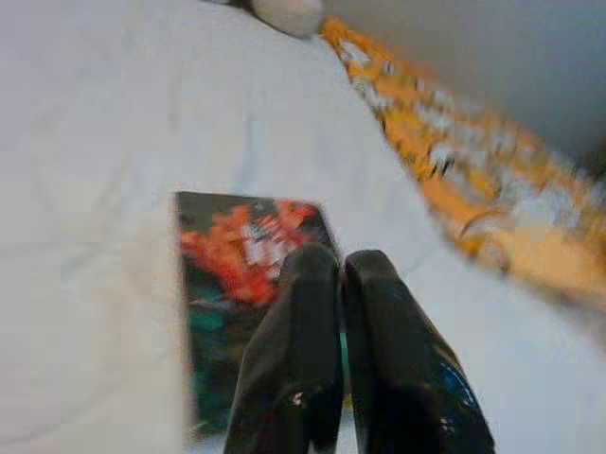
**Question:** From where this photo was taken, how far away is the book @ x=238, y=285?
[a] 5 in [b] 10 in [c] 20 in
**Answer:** b

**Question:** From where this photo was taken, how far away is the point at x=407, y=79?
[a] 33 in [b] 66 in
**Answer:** a

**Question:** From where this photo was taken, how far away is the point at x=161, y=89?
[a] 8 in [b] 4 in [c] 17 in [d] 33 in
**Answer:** c

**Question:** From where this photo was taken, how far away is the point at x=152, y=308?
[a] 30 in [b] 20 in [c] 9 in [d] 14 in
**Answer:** c

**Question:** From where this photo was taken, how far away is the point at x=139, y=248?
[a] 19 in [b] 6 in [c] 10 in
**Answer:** c

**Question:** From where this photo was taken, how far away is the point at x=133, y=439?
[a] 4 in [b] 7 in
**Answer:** b

